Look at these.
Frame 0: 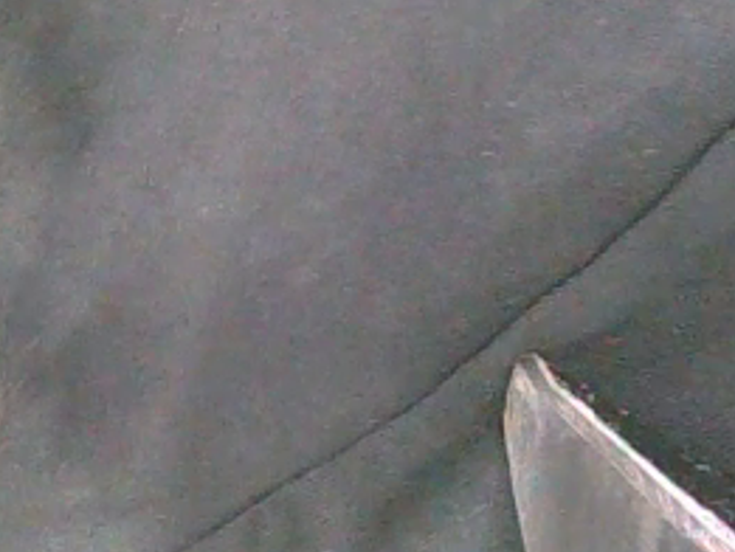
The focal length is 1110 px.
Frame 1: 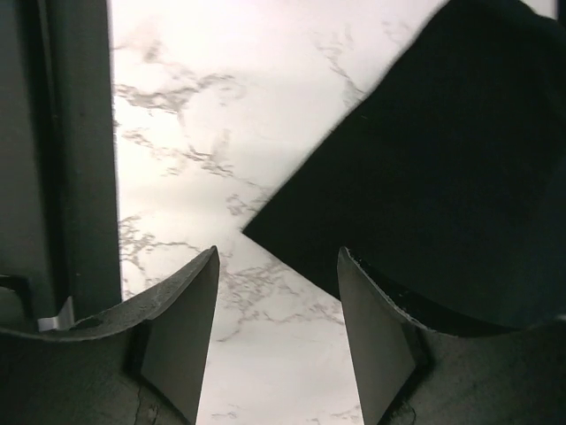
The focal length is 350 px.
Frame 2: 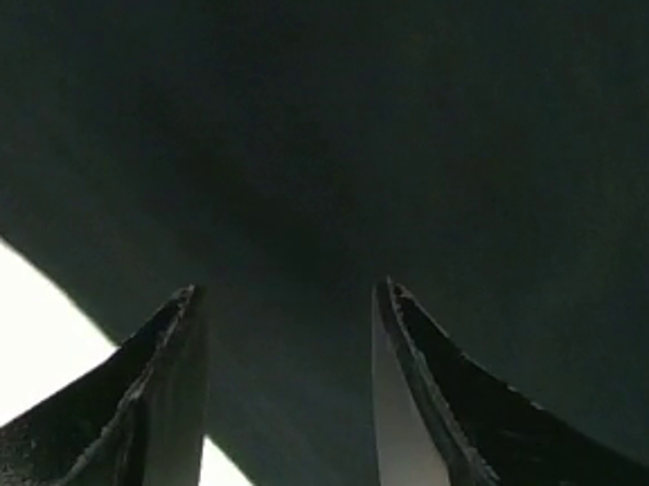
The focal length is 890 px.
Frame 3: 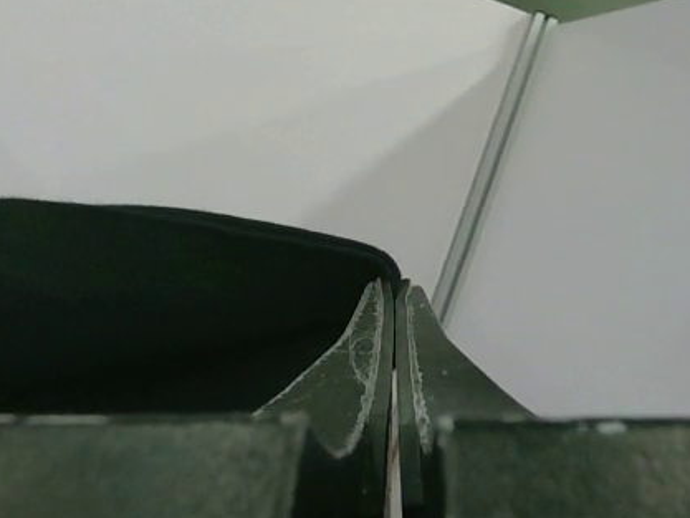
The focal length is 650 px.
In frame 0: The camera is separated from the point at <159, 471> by 17.0 cm.
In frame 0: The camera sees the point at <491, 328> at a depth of 15.7 cm.
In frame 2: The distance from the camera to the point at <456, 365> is 10.8 cm.
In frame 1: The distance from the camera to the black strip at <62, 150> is 16.7 cm.
